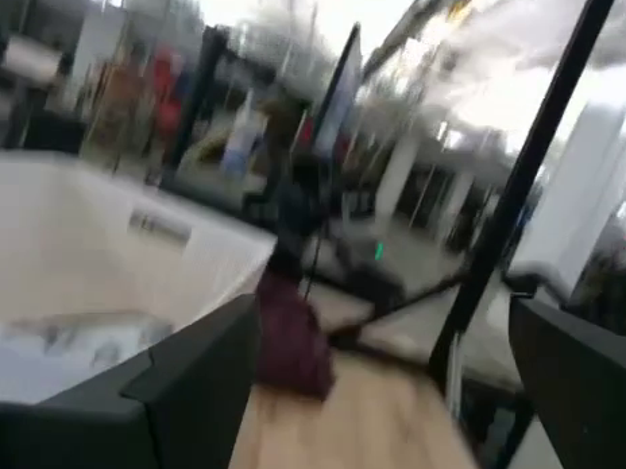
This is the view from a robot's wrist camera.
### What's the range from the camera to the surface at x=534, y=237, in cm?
329.4 centimeters

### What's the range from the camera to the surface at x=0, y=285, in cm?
52.4 centimeters

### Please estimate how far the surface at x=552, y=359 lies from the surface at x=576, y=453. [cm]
1.7 centimeters

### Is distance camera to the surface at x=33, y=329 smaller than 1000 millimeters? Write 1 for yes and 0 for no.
1

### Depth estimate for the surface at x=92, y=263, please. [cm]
59.5 centimeters

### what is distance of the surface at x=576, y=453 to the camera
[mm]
76 millimeters

